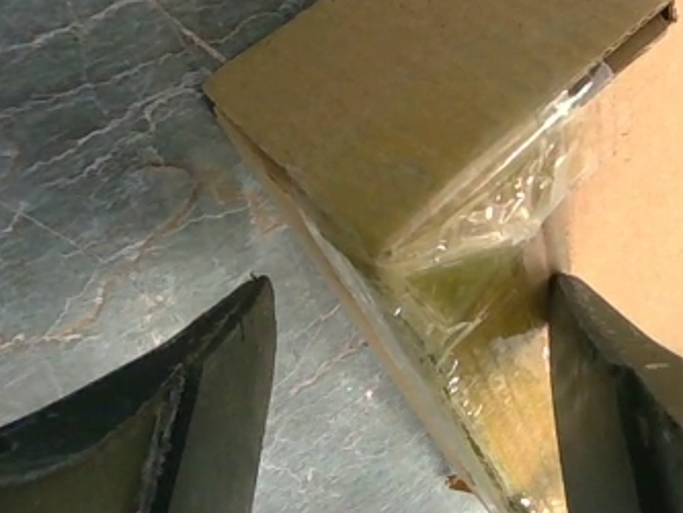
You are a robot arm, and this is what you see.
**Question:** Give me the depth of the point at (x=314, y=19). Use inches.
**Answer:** 5.4 in

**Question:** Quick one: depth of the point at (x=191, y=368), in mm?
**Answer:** 104 mm

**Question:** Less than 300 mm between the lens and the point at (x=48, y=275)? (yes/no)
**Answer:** yes

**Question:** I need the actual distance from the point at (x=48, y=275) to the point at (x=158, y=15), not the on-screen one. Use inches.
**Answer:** 1.9 in

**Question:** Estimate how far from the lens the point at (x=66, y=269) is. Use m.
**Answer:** 0.144 m

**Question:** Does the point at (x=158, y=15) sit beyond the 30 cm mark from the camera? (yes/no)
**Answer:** no

